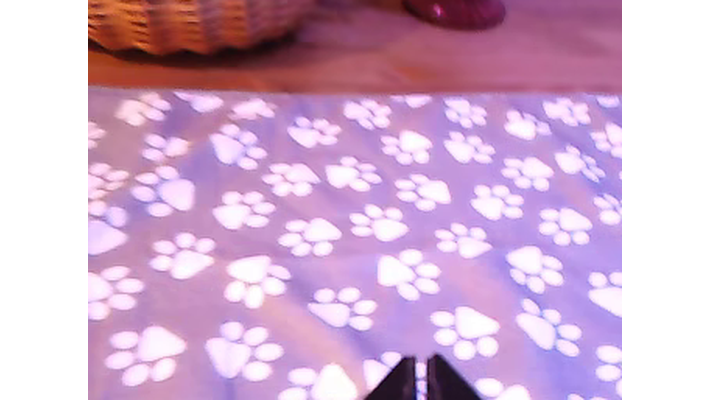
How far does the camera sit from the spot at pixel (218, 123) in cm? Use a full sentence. The image puts the spot at pixel (218, 123) at a depth of 45.8 cm.
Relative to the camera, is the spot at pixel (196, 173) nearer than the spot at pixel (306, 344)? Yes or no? No.
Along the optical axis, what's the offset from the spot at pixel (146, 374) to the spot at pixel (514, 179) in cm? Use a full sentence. The distance from the camera to the spot at pixel (514, 179) exceeds that to the spot at pixel (146, 374) by 13.3 cm.
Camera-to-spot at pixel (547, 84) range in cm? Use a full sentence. Along the camera's viewing axis, the spot at pixel (547, 84) is 55.1 cm out.
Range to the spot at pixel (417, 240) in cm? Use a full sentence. Judging by eye, the spot at pixel (417, 240) is 38.3 cm from the camera.
